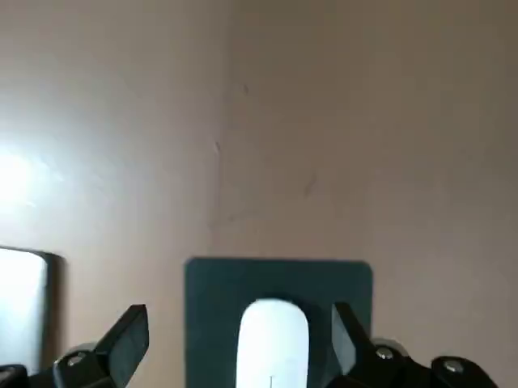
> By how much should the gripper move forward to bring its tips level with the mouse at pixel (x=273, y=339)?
about 9.9 centimeters
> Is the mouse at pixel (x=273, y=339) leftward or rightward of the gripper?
right
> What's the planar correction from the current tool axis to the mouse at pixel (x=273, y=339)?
right 1.9 centimeters and down 8.0 centimeters
